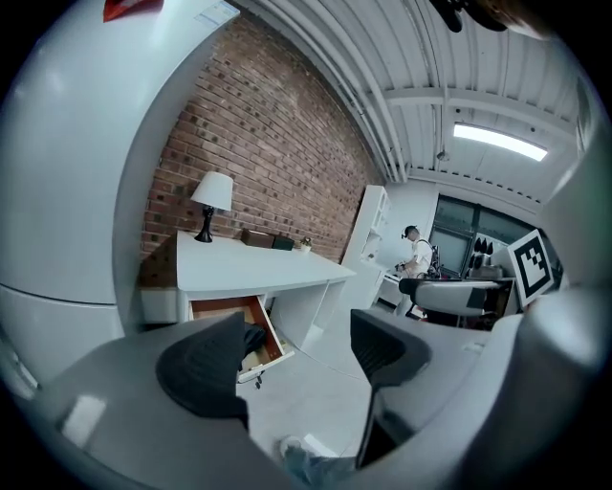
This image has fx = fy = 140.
Point (344, 126) has a depth from the camera of 1.40 metres.
Along the optical axis, point (432, 183) lies beyond point (192, 275) by 1.94 metres.
Between point (426, 166) and point (294, 269), the greater distance from the camera belongs to point (426, 166).
